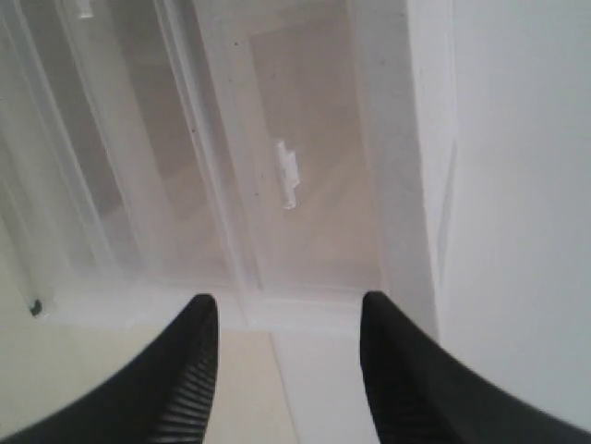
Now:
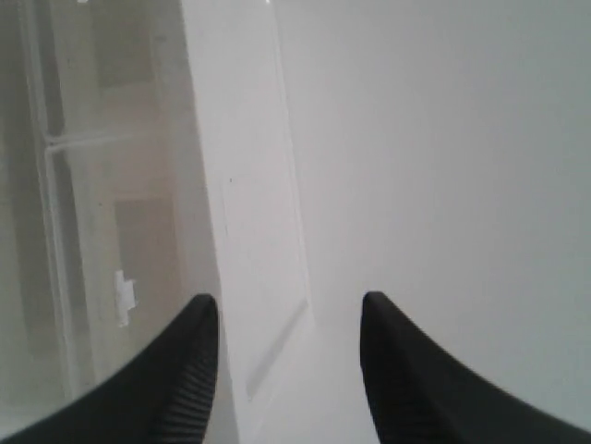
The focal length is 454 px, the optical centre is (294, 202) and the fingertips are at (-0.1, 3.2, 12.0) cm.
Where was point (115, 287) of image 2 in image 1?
[277, 161]
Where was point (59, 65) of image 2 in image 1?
out of view
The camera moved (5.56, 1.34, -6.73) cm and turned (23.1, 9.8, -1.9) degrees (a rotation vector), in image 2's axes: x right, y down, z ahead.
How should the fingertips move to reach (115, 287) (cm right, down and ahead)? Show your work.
Match in image 1: (277, 161)
Lens distortion: small
Corrected for the turn = (277, 161) rotated by (-23.1, -9.8, 1.9) degrees = (192, 349)
Parallax in x = 192 - 115 = 77 px
Pixels from centre = 192 - 294 = -102 px
Depth = (focal length * move right - pixels from centre * move ahead) / parallax = (454 * 5.56 - (-102) * (-6.73)) / 77 = (2524.24 - 686.46) / 77 = 1837.78 / 77 = 23.9 cm
Right of the camera = (x - centre x) * depth / focal length = (115 - 294) * 23.9 / 454 = -9.4 cm
Down from the camera = (y - centre y) * depth / focal length = (287 - 202) * 23.9 / 454 = 4.5 cm
Offset = (right, down, depth) - fingertips = (-9.4, 4.5, 23.9) - (-0.1, 3.2, 12.0) = (-9.3, 1.3, 11.9) cm
Would closing now pinch that exact spot? no
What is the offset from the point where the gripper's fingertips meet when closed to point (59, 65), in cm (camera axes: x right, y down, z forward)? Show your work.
Match in image 1: out of view, so can't triangulate
Estimated depth: about 25.7 cm
Right of the camera: about -13.1 cm
Down from the camera: about -7.7 cm
Offset = (right, down, depth) - fingertips = (-13.1, -7.7, 25.7) - (-0.1, 3.2, 12.0) = (-13.0, -10.9, 13.7) cm
Would closing now pinch that exact spot? no
